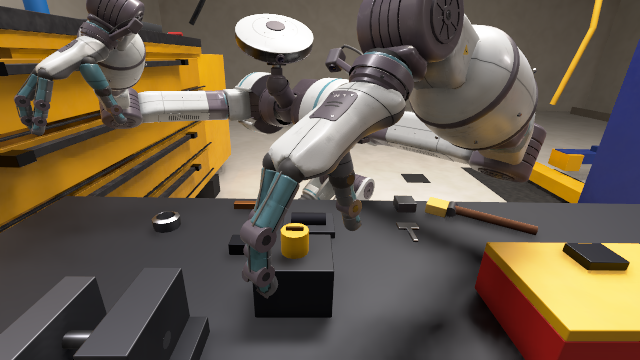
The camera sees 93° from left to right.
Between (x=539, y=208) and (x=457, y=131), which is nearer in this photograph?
(x=457, y=131)

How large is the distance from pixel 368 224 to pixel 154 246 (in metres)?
0.480

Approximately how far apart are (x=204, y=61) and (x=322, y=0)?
19.946 ft

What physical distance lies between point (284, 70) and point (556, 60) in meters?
7.255

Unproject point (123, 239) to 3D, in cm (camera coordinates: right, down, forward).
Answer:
(-42.6, 12.9, 66.2)

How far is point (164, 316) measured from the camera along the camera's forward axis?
356 mm

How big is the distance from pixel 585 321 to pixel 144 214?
860 millimetres

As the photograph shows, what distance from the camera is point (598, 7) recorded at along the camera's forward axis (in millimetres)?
2353

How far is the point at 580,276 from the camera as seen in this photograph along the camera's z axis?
0.435 meters

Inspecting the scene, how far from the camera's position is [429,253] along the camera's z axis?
0.643 m

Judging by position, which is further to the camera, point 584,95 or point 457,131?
point 584,95

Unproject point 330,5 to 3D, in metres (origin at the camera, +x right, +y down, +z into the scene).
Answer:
(0.259, -4.312, 7.535)

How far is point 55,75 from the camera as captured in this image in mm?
572

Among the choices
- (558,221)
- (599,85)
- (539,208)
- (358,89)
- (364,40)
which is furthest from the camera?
(599,85)

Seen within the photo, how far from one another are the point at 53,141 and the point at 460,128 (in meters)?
1.226

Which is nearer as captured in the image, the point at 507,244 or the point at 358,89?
the point at 358,89

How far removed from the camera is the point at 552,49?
8.030 metres

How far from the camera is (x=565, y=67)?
820.6cm

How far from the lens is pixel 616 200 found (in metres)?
2.249

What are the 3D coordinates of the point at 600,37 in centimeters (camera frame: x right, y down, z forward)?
(731.1, -371.4, 794.8)

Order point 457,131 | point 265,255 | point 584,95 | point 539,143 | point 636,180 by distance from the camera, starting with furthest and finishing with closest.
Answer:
point 584,95
point 636,180
point 539,143
point 457,131
point 265,255

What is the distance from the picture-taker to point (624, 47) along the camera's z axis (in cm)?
735.5

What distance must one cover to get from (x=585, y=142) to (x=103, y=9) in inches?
267.42
